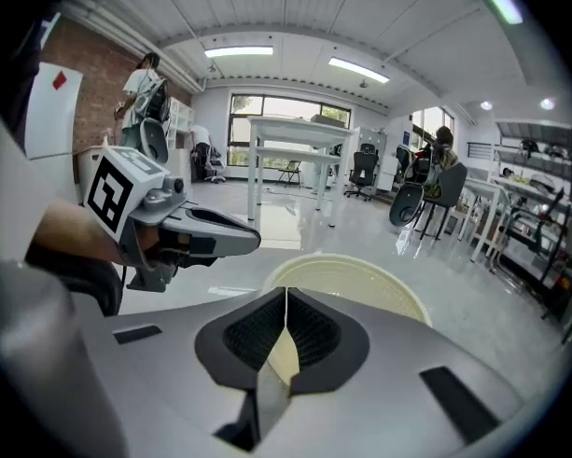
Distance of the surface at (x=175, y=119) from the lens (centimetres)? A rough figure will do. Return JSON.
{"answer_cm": 207}
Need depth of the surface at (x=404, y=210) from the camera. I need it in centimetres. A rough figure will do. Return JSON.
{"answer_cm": 118}
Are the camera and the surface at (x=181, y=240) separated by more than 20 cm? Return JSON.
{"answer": false}
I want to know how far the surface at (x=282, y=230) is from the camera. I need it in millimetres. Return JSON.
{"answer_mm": 1003}
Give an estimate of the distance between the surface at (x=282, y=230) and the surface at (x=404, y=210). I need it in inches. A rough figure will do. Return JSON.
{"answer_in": 50}
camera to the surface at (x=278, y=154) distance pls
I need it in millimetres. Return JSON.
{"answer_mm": 1034}
